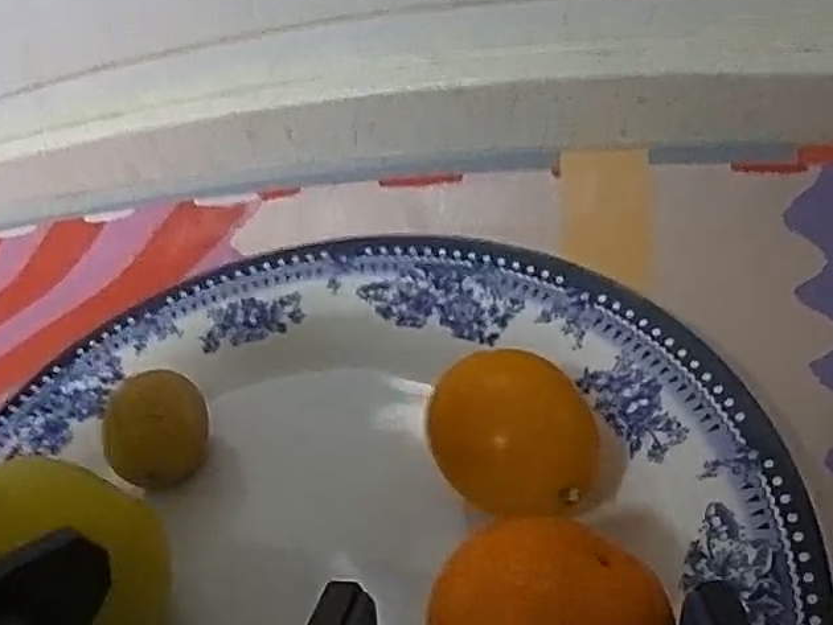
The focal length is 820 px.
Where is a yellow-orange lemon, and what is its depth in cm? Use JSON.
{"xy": [516, 431], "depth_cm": 15.2}
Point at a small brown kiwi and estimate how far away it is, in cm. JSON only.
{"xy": [156, 427], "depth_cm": 17.4}
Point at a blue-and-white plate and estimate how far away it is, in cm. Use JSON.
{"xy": [729, 423], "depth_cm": 16.4}
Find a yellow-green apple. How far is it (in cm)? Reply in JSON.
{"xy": [135, 582], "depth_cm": 13.3}
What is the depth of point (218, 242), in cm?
24.3
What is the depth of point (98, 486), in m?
0.138
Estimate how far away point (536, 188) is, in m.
0.230
